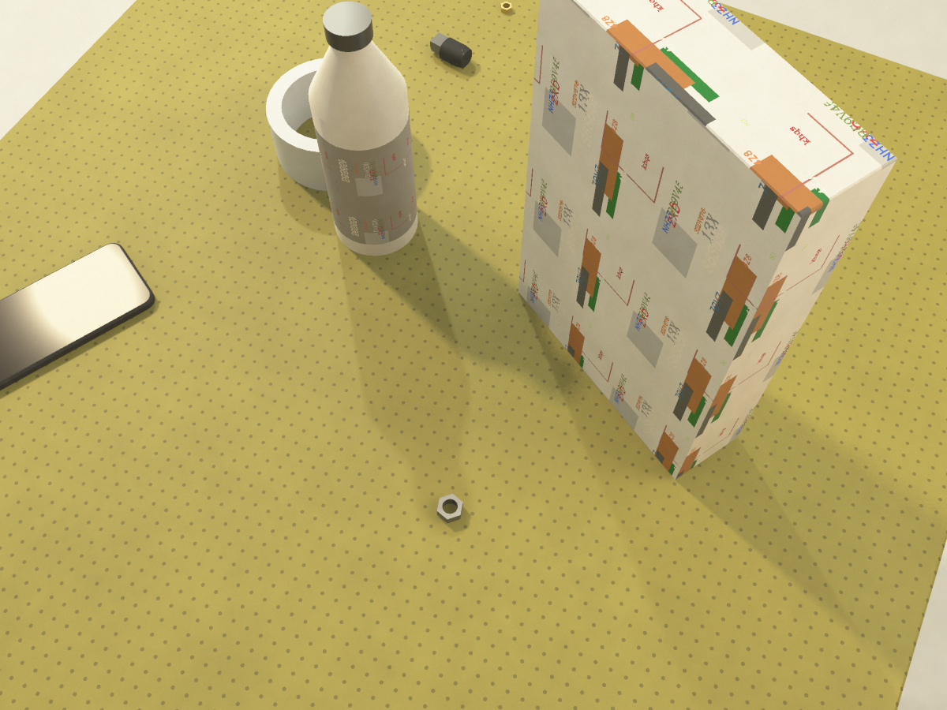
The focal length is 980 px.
Q1. how far past the box at column 682, row 209 is the bottle at column 364, row 136, depth-wise
[a] 90 mm
[b] 155 mm
A1. b

Q2. Is the point at column 615, row 337 more than 290 mm from where the picture was taken?
[a] Yes
[b] No
A2. a

Q3. camera to the point at column 631, row 111 distance pls
[a] 314 mm
[b] 486 mm
[c] 203 mm
A3. b

